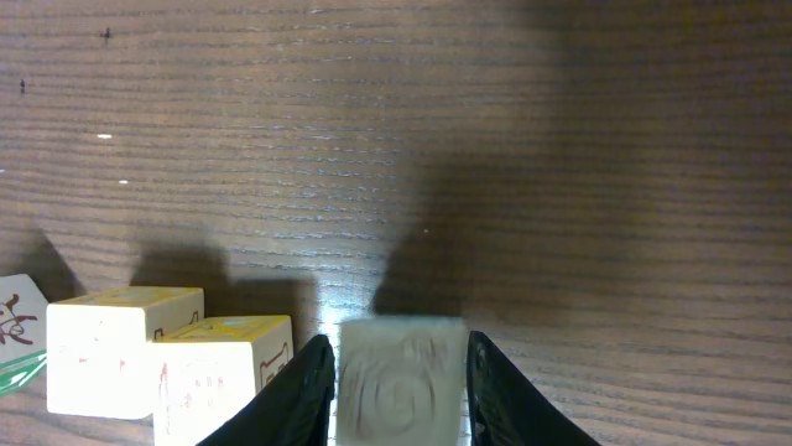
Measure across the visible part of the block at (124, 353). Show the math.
Real size ≈ 3.9 cm
Edges: (124, 288), (124, 418)
Size in pixels = 418 − 288 = 130 px
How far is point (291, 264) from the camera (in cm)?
13.1
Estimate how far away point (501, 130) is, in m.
0.122
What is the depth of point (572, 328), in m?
0.120
